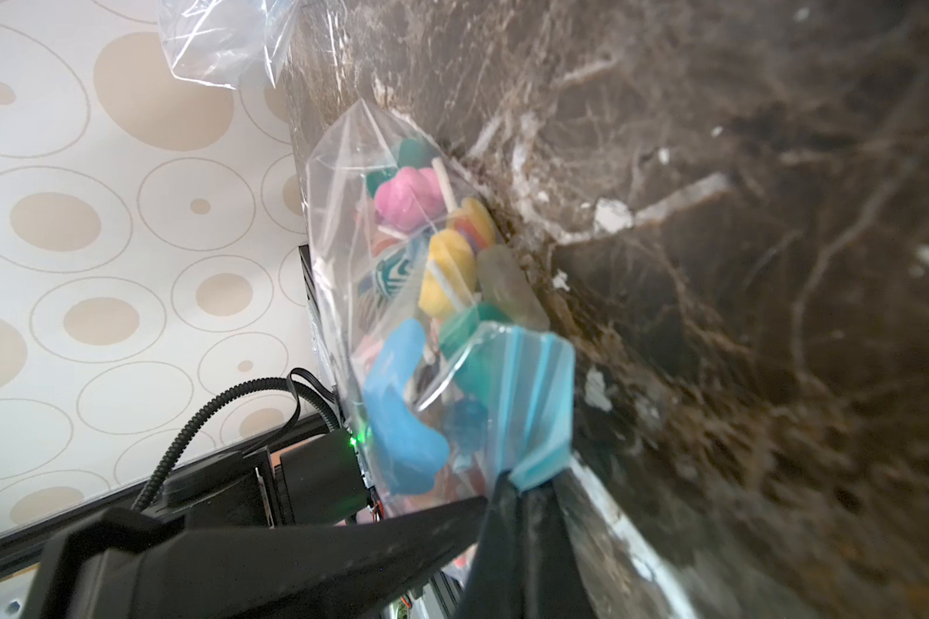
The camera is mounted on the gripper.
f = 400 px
In the eye-in-hand camera, the up/down gap between the gripper's aim and the ziploc bag at pixel (453,372) is 2.3 centimeters up.
The estimated depth of the ziploc bag at pixel (453,372) from the camera is 9.5 centimeters.
Seen from the wrist camera, the ziploc bag at pixel (453,372) is offset from the fingertips by 1.7 centimeters to the left.
